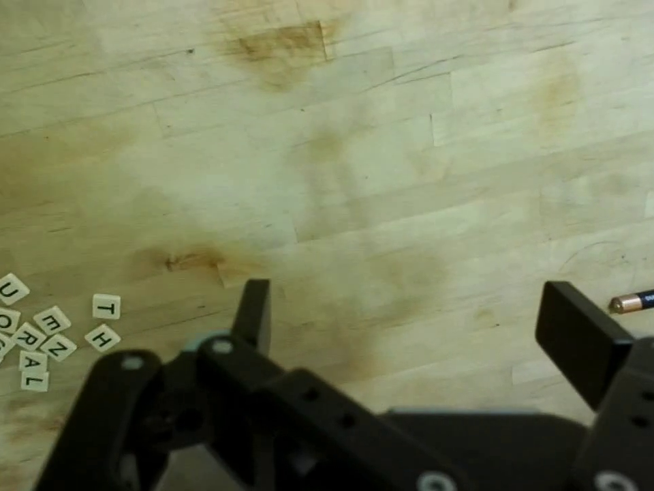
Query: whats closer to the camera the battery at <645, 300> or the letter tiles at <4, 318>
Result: letter tiles
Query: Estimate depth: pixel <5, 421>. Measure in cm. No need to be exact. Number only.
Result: 39
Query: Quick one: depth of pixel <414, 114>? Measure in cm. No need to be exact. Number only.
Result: 33
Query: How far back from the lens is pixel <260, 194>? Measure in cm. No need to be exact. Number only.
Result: 34
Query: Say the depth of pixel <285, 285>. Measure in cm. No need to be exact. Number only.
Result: 37
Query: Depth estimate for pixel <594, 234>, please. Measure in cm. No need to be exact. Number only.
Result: 39
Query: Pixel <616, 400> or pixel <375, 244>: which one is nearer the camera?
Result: pixel <616, 400>
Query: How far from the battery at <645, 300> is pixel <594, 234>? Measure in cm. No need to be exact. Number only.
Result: 8
